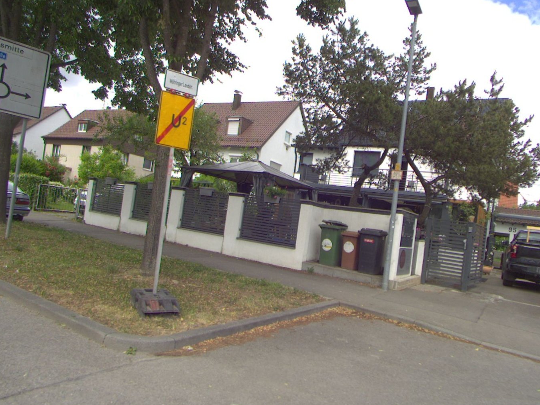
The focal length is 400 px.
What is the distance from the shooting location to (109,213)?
15896 mm

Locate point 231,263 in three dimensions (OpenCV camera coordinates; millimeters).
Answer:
(-955, 1486, 9997)

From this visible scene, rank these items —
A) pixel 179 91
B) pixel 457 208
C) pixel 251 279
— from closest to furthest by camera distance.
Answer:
pixel 179 91 < pixel 251 279 < pixel 457 208

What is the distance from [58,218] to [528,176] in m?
16.7

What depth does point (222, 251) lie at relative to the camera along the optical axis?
38.4 feet

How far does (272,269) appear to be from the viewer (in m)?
9.78

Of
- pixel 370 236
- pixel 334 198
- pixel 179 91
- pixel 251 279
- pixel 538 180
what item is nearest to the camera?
pixel 179 91

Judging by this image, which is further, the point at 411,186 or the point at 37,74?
the point at 411,186

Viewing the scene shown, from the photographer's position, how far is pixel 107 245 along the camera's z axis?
1046 centimetres

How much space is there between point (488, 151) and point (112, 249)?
29.0 feet

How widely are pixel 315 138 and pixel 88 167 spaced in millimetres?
24124

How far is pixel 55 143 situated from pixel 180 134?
4577 centimetres

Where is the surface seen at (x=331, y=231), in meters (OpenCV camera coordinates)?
(1.55, 0.70, 9.83)

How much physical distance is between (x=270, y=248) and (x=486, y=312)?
5.44m

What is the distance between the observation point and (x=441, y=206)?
57.7 feet

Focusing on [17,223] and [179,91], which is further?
[17,223]

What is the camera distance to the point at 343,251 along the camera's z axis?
31.6 ft

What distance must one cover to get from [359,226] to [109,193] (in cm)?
991

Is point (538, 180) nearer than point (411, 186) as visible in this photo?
Yes

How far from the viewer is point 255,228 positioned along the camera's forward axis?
1198 cm

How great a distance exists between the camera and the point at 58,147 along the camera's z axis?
4504 cm

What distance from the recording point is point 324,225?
994cm

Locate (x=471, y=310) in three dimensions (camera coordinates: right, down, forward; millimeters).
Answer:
(3886, 2000, 7263)
